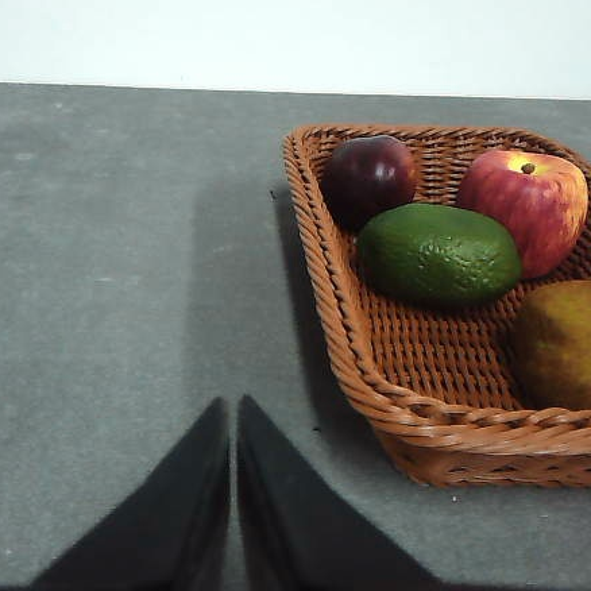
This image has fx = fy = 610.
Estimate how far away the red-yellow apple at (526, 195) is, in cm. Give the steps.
True size ≈ 7.2 cm
Edge pixels: (487, 151), (572, 247)
Apparent size = √((572 − 487)² + (247 − 151)²) = 128 px
Depth = focal length × true size ÷ apparent size = 610 × 7.2 ÷ 128 = 34.3 cm
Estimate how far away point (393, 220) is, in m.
0.331
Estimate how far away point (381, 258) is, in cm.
32.9
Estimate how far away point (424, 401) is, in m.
0.206
